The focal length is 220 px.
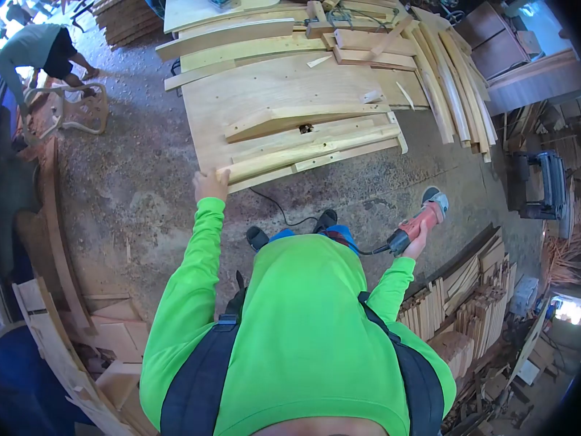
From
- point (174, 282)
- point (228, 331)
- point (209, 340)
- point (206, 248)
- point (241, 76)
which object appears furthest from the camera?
point (241, 76)

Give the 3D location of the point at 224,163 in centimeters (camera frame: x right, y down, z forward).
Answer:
(-19.6, -16.4, 63.8)

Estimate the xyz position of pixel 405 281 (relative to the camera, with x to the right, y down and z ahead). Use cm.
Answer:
(29.2, 16.0, 49.3)

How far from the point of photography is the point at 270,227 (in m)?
1.436

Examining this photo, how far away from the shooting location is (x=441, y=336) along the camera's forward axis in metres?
1.429

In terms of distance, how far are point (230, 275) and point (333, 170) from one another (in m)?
0.989

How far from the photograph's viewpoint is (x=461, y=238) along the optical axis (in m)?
1.623

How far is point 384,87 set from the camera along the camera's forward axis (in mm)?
750

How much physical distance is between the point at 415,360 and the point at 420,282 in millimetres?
1695

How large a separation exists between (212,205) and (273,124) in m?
0.320

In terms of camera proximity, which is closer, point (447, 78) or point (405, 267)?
point (405, 267)

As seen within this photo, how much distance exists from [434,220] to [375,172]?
1.091 m

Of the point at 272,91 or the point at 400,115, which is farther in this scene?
the point at 400,115

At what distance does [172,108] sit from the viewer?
132.6cm

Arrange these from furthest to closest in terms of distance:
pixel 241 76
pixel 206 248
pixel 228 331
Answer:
pixel 241 76
pixel 206 248
pixel 228 331

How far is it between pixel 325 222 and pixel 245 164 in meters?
0.977

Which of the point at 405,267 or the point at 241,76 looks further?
the point at 241,76

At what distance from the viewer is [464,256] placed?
1.570m

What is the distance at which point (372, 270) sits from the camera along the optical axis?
147.7 cm

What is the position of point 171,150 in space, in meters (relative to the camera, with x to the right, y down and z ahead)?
(-0.827, -0.473, 1.353)

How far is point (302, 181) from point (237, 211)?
466 mm

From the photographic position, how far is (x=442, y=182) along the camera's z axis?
5.172 feet

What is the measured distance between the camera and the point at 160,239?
1340 millimetres
